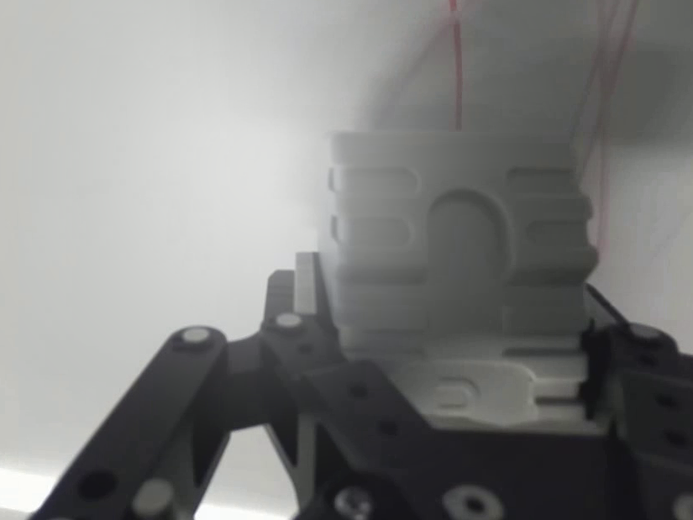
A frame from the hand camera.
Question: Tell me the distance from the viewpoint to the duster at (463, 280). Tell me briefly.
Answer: Looks like 13.5 centimetres.

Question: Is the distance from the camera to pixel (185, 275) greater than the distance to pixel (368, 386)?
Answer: yep

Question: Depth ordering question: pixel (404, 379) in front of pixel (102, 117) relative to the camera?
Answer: yep

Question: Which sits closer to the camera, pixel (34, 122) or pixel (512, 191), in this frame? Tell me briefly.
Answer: Looks like pixel (512, 191).

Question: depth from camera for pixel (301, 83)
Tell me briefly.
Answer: Around 19.3 centimetres.

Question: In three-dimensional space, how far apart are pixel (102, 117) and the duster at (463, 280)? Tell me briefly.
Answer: 13.3 centimetres or so.

